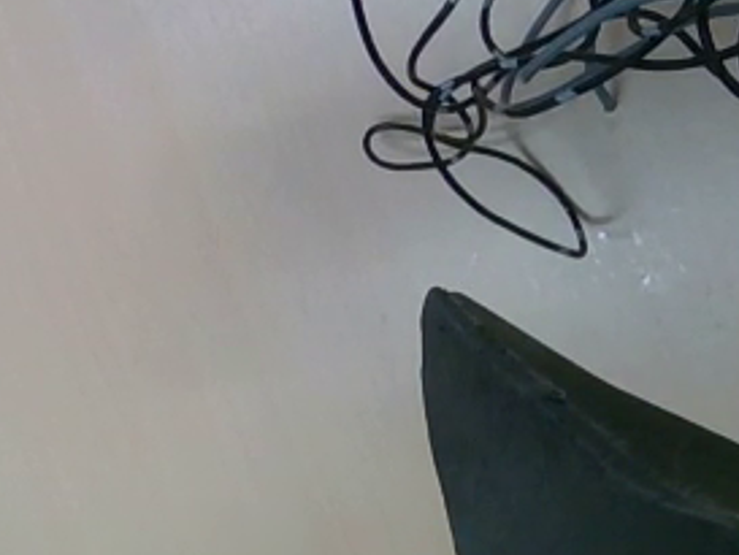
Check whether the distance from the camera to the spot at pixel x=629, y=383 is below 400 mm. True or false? true
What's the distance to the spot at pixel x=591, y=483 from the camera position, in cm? 9.5 cm
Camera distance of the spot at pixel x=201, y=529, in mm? 319 mm
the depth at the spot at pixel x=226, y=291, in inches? 10.8 in
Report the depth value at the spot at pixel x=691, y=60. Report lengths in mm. 196 mm
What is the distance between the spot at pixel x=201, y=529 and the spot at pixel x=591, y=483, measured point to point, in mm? 241 mm
